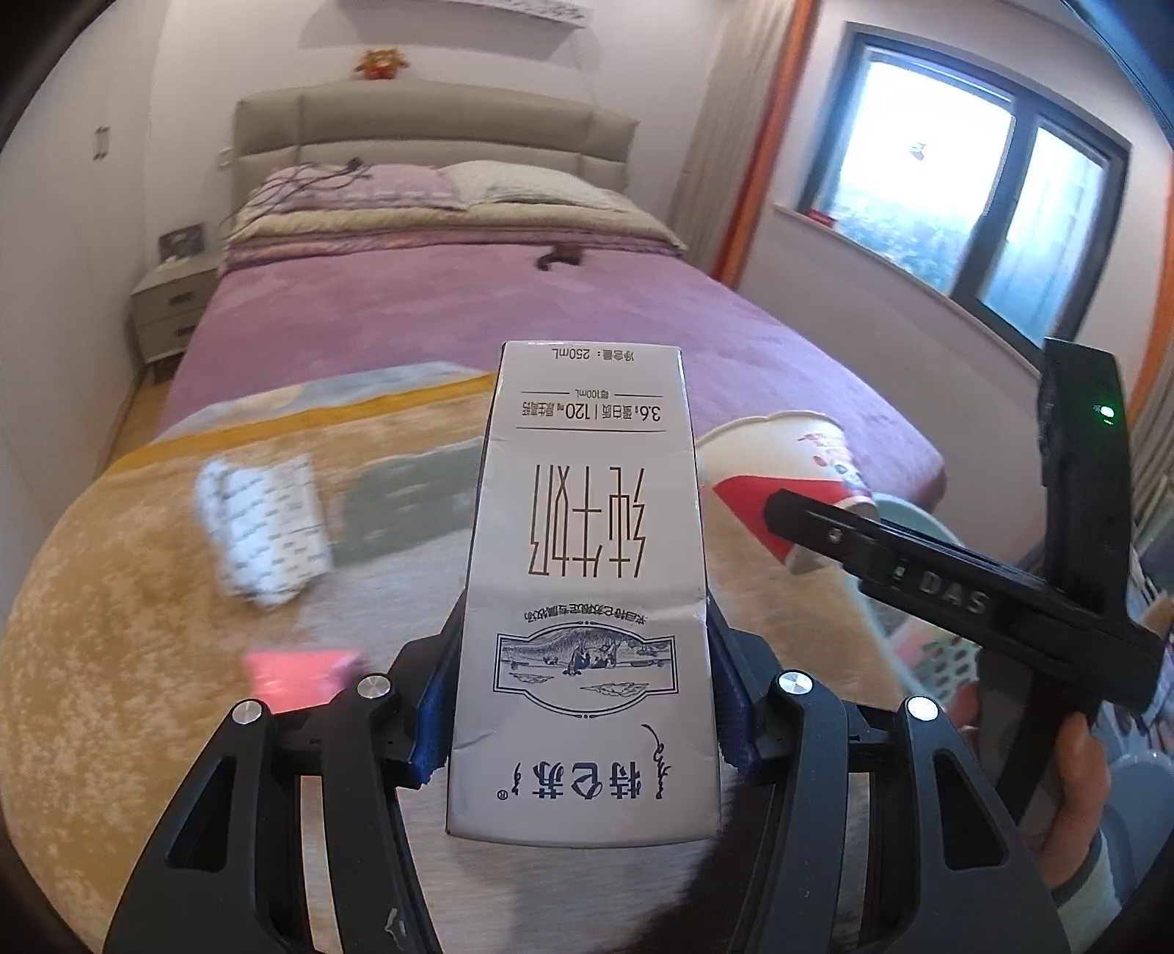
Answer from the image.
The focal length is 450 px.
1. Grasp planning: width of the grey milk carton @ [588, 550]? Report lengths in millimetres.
about 52 millimetres
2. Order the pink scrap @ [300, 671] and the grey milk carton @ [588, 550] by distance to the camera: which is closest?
the grey milk carton
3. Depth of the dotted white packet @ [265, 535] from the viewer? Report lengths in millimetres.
about 177 millimetres
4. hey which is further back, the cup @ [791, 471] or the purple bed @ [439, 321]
the purple bed
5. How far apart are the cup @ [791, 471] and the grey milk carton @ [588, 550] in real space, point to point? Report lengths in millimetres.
about 121 millimetres
